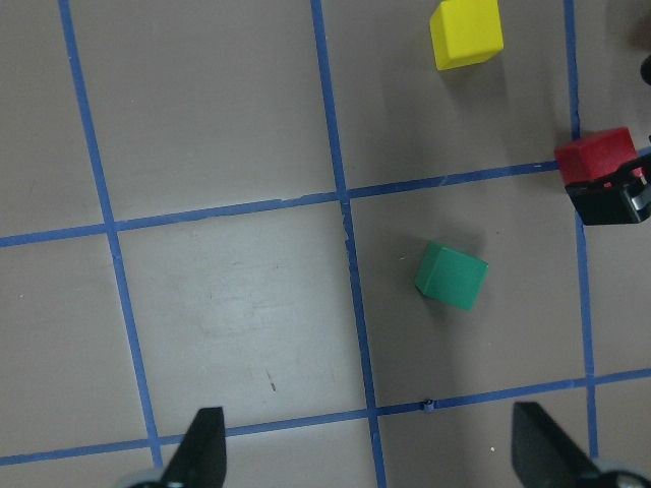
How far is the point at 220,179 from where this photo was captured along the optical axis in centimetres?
47.5

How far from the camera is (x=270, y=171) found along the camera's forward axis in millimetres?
475

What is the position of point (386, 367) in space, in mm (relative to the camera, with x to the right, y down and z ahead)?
(62, 131, 508)

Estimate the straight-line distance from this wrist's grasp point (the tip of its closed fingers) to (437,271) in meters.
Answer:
0.30

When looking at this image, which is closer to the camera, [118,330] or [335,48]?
[335,48]

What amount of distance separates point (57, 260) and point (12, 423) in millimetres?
190

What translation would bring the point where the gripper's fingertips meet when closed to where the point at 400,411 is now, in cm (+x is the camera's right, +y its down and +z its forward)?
(6.6, 12.3, 35.5)

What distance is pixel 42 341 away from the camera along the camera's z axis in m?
0.50

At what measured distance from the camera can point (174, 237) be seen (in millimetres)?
483

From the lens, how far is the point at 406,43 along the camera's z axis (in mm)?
460

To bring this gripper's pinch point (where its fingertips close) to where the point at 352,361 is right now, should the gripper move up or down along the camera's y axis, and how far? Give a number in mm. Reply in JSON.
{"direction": "down", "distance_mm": 67}

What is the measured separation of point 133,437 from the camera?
51.4cm

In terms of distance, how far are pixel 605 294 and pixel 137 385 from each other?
0.51 metres

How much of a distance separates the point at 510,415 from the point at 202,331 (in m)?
0.35

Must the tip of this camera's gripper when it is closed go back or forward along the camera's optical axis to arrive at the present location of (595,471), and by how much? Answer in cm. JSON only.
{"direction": "back", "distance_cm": 5.0}

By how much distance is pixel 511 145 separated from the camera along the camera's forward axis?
1.564ft

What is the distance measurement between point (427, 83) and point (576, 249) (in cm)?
23.2

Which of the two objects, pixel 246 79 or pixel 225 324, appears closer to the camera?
pixel 246 79

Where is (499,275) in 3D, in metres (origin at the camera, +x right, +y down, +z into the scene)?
(0.180, 0.031, 0.496)

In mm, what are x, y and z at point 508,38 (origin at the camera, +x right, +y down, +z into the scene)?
(176, -204, 461)

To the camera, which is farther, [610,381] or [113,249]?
[610,381]

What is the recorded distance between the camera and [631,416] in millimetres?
522

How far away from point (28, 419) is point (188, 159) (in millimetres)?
333

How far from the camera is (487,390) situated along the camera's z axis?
1.688 ft

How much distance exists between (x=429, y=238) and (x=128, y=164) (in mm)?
314
